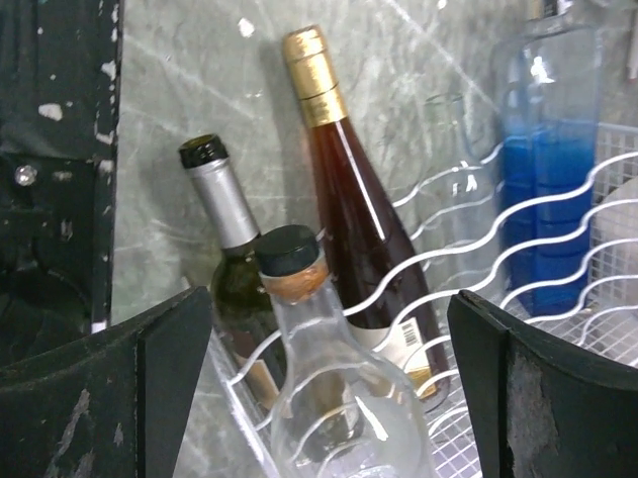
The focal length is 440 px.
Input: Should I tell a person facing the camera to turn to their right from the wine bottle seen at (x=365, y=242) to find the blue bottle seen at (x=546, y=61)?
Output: No.
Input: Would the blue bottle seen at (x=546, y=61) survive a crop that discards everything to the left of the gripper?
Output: Yes.
